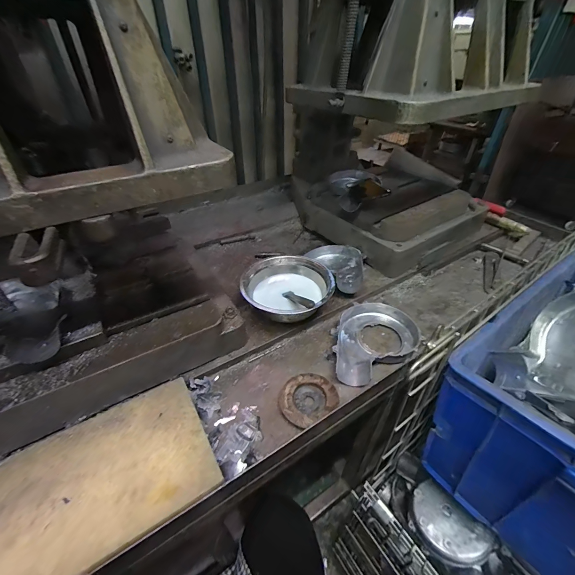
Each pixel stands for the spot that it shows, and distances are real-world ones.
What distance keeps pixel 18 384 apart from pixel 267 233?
680mm

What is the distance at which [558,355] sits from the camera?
1.390ft

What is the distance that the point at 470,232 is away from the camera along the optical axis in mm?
852

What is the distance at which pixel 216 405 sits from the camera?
1.582 ft

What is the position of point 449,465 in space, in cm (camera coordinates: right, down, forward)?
(27.9, 30.5, 50.3)

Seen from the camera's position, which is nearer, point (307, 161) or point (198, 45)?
point (307, 161)

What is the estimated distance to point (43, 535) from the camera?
32.0 centimetres

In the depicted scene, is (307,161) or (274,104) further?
(274,104)

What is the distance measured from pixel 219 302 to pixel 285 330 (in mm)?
143

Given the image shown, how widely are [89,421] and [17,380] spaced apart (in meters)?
0.110

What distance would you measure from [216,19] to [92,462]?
1.453 meters

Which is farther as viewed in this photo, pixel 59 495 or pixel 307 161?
pixel 307 161

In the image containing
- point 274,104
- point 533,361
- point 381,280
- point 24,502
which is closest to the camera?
point 24,502

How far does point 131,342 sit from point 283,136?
1378 millimetres

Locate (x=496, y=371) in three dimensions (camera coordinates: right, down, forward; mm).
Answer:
(342, 138, 479)

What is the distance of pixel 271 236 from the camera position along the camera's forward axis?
918 millimetres

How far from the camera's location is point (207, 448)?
1.276 ft

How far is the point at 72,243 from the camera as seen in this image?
0.389 m

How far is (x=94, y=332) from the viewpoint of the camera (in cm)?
43.8

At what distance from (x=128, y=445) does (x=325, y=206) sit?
2.333 ft

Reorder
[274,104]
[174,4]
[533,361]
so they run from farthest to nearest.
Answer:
[274,104], [174,4], [533,361]

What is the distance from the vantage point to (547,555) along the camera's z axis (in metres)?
0.412

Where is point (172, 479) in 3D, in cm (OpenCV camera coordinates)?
(-14.3, 23.8, 36.3)
